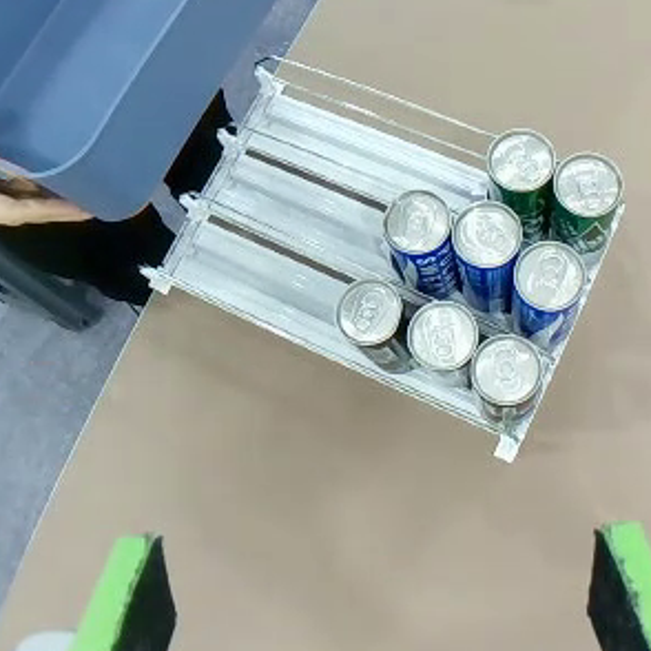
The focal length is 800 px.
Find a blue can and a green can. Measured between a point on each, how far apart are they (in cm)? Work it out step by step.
Blue can: at (548, 269), depth ≈ 55.8 cm
Green can: at (587, 178), depth ≈ 57.4 cm
Gap across the image ≈ 7.6 cm
Depth gap = 57.4 - 55.8 = 1.6 cm
Total distance = √(gap across the image² + depth gap²) = √(7.6² + 1.6²) = 7.8 cm
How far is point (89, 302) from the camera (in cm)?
170.6
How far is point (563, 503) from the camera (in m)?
0.650
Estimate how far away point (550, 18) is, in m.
0.772
